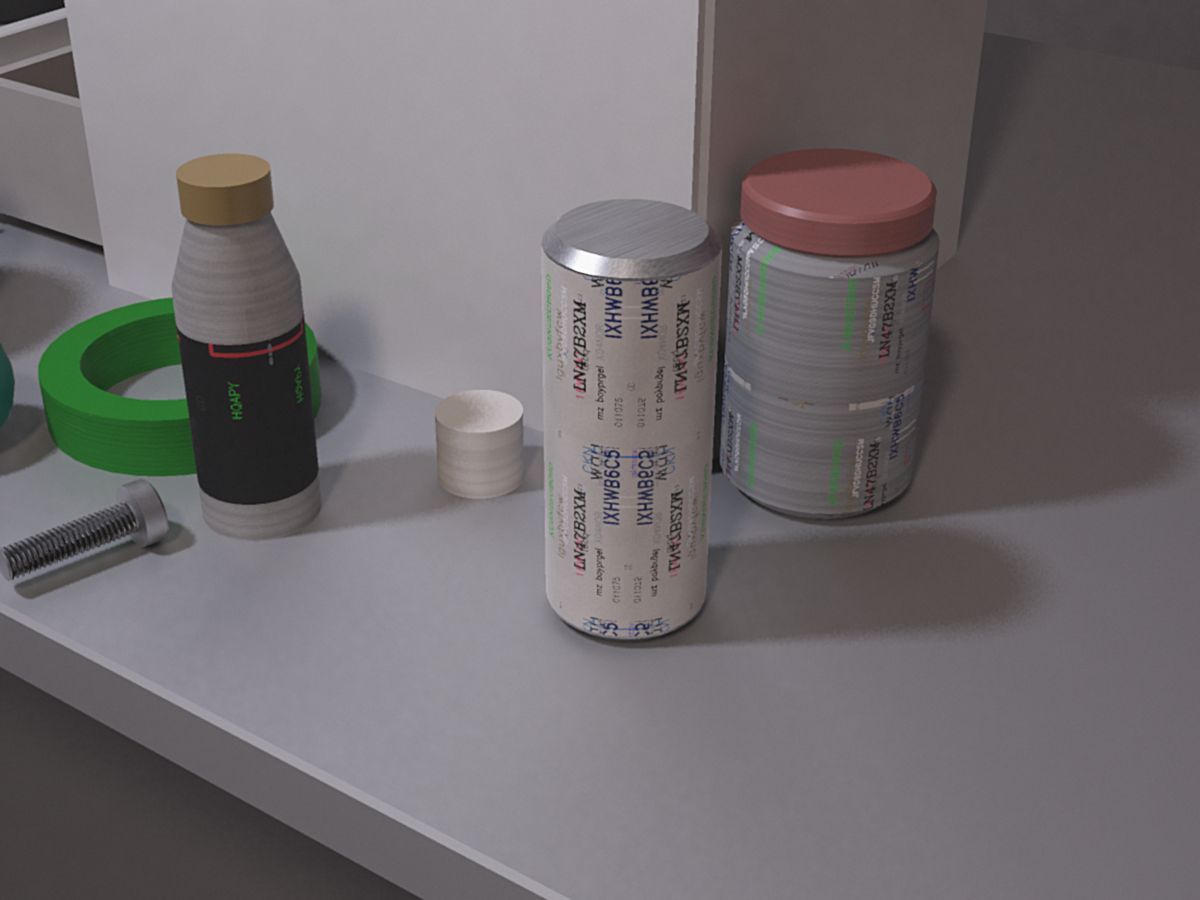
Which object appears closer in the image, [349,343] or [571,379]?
[571,379]

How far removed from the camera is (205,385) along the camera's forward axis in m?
0.555

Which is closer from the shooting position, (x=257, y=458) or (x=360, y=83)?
(x=257, y=458)

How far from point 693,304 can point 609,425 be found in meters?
0.044

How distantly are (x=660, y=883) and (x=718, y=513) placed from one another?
18.5 centimetres

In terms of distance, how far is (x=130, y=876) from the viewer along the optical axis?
5.238ft

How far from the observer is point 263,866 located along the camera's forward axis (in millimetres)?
1609

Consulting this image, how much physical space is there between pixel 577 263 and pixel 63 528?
0.212 meters

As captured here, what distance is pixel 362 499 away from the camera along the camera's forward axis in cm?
60.8

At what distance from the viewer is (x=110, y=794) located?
1695 millimetres

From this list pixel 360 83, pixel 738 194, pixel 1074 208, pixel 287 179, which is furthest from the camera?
pixel 1074 208

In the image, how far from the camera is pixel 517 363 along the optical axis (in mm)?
643

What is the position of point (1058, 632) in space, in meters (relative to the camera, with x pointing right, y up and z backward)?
(0.149, -0.059, -0.541)

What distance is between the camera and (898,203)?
547 mm

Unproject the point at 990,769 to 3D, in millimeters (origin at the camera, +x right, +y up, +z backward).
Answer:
(114, -93, -484)

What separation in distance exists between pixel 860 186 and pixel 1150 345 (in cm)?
22.3

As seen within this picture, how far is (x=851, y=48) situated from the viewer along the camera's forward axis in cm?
63.1
